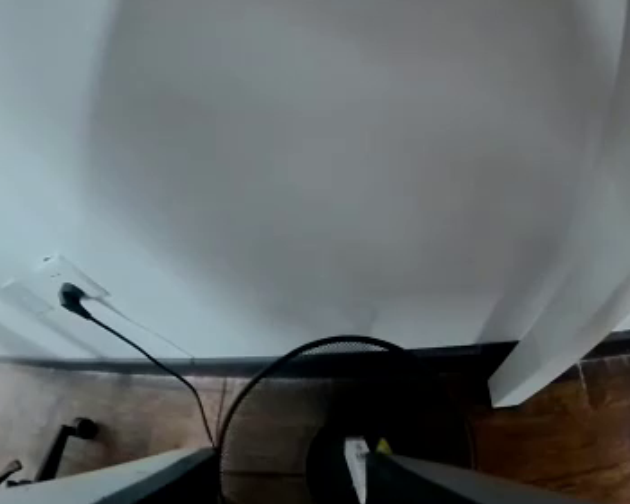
Am I right that the wall socket at <60, 279> is closer to the camera than the spot at <222, 152>, or not? Return a boolean. -> false
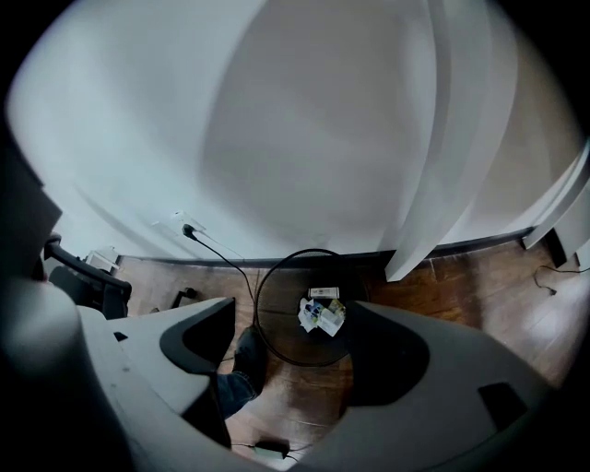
Am I right that the wall socket at <189, 228> is closer to the camera than the small white box at <323, 292>, or not? Return a boolean. -> true
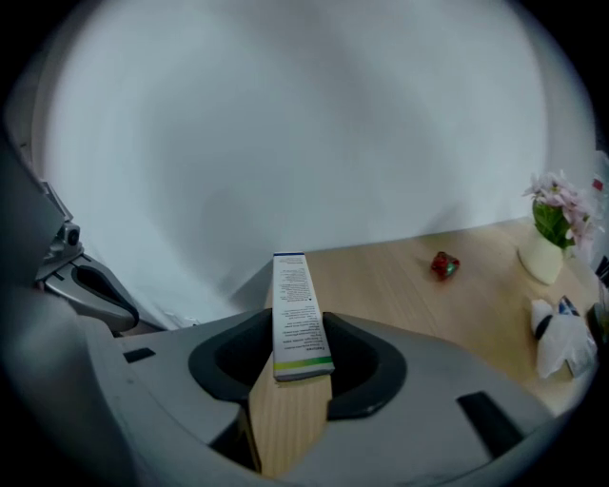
Am I right that the spot at <398, 157> is closer to the camera than the box at <299, 318>, or not? Return a boolean. -> false
